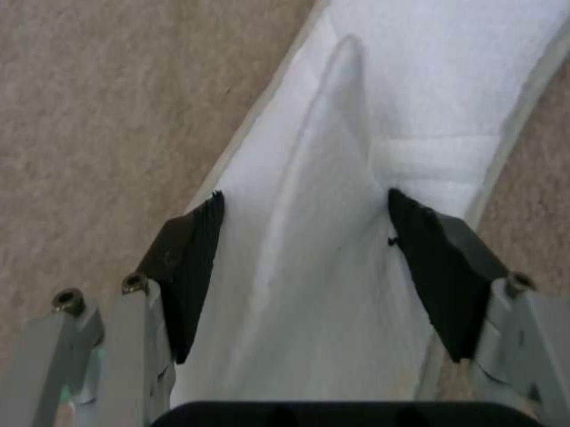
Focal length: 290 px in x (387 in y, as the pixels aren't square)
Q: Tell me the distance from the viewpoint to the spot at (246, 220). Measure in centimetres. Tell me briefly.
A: The depth is 14.7 cm.
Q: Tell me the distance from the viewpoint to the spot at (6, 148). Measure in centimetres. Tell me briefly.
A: The depth is 16.6 cm.
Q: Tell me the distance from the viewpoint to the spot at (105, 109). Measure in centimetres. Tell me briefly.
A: The depth is 15.6 cm.
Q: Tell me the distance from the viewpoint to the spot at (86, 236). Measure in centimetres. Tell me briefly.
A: The depth is 15.2 cm.
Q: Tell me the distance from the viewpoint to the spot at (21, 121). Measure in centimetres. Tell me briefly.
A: The depth is 16.6 cm.
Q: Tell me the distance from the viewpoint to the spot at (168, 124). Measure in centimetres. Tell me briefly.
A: The depth is 15.0 cm.
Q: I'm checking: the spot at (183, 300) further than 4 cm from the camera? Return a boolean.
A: true
